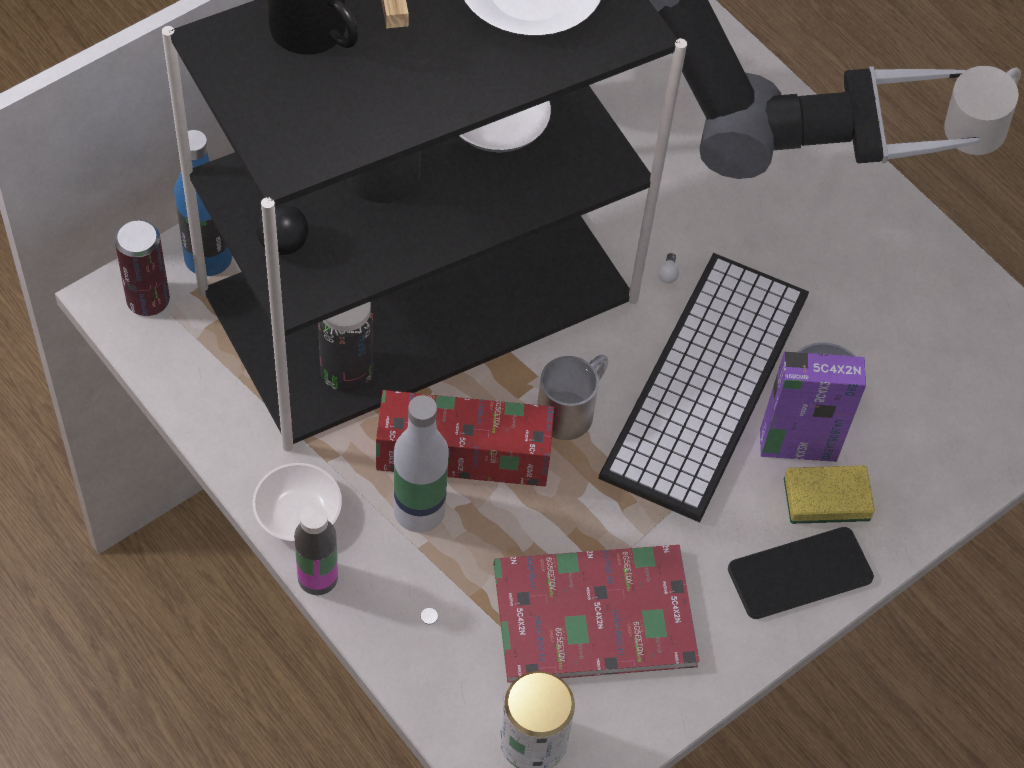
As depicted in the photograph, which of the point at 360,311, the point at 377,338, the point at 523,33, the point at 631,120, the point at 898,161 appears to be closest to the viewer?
the point at 523,33

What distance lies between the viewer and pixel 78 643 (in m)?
3.101

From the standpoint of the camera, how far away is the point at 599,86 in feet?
8.847

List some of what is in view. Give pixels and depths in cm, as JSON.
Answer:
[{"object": "can", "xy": [536, 720], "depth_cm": 210.2}, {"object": "box", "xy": [476, 437], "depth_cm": 231.7}]

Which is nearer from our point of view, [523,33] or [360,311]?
[523,33]

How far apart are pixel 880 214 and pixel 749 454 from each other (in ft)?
1.344

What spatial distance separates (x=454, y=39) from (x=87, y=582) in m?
1.389

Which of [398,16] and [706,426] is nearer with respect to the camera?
[398,16]

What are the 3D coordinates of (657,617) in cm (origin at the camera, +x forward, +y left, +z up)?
(227.4, -16.4, -26.3)

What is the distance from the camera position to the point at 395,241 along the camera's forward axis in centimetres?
224.5

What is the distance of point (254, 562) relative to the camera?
10.463 ft

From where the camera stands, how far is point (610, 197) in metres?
2.293

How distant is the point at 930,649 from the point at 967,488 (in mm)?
832

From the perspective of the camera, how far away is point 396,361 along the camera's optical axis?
8.002 feet

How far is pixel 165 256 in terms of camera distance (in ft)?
8.254

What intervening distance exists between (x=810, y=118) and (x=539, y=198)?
38.8 cm

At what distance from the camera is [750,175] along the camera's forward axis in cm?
248.7

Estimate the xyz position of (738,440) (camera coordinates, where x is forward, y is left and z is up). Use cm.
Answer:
(240.7, -27.0, -6.7)
